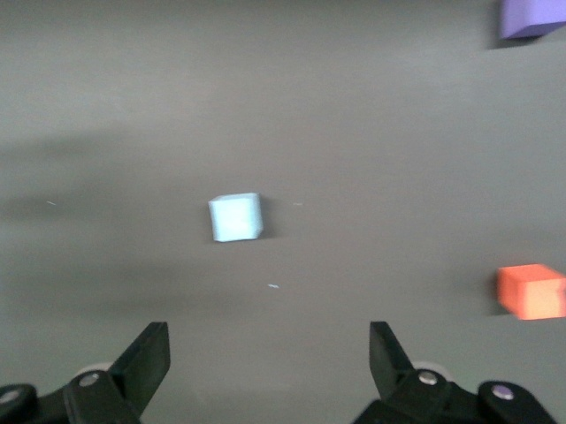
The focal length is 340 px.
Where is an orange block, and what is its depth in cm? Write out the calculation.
Pixel: (531, 293)
Endpoints: (530, 264), (530, 319)
Apparent size = 319 − 264 = 55 px
Real size ≈ 8.9 cm
Distance from the camera = focal length × real size / apparent size = 340 × 8.9 / 55 = 55.0 cm
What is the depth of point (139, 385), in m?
0.124
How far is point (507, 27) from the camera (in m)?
0.488
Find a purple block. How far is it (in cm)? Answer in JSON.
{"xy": [531, 18], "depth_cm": 44.2}
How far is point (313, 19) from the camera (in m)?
0.507
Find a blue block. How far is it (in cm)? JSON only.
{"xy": [236, 217], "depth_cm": 50.7}
